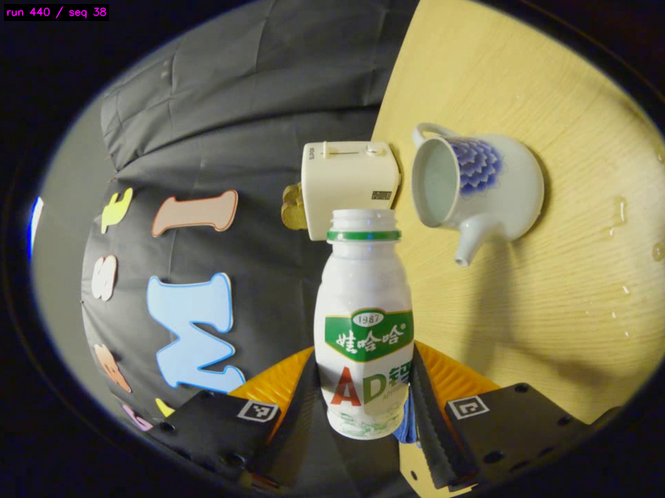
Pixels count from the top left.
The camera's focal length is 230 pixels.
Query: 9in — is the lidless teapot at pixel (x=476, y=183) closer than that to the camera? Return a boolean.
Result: True
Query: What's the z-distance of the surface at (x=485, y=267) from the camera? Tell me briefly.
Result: Roughly 7.3in.
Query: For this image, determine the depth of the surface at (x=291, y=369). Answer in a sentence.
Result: Its depth is about 4.2in.
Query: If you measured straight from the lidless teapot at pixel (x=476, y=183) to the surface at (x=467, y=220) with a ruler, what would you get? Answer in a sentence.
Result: That's roughly 1.2in.
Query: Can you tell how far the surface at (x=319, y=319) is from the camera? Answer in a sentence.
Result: I'd say 4.3in.
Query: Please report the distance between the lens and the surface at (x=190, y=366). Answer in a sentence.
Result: I'd estimate 17.2in.
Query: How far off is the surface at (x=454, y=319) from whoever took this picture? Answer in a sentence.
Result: I'd say 9.6in.
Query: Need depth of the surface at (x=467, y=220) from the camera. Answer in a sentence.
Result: I'd estimate 4.9in.
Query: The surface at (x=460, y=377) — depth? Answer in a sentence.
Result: I'd say 3.2in.
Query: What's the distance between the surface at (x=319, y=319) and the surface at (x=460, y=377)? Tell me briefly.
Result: Close to 3.3in.
